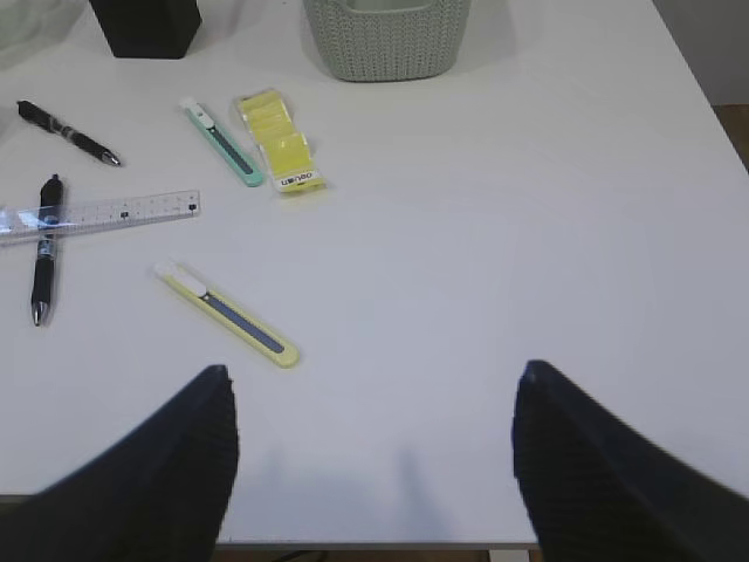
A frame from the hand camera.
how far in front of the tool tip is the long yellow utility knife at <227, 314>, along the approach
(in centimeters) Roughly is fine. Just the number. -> 23
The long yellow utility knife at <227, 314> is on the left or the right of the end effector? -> left
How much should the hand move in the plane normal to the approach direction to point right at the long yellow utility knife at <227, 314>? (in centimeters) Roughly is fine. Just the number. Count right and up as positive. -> [-9, -12]
